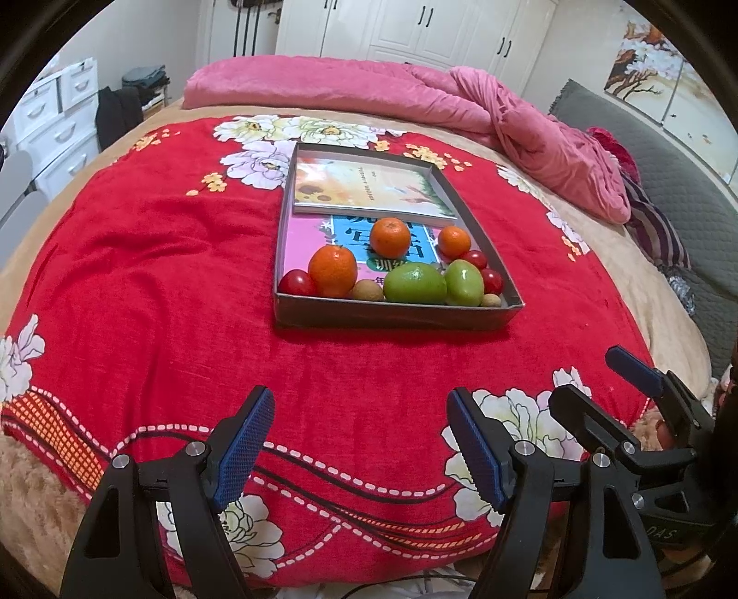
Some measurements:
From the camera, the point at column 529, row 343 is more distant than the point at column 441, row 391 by 4.2 centimetres.
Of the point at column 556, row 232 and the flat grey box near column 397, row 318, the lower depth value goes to the flat grey box near column 397, row 318.
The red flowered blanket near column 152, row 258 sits 23.3 centimetres from the camera.
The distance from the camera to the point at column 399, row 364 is 21.9 centimetres.
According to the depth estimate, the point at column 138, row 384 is 15.8 centimetres from the camera.
